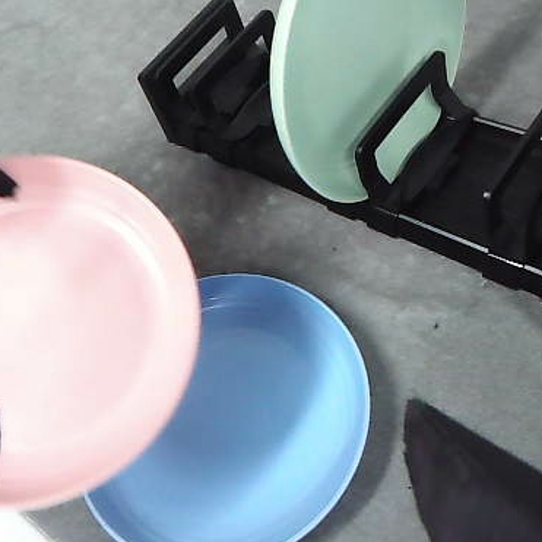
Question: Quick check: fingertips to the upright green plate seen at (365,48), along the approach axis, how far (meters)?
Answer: approx. 0.373 m

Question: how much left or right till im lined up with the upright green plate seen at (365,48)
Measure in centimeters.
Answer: 11.3 cm to the right

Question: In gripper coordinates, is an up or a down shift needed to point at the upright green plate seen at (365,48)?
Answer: up

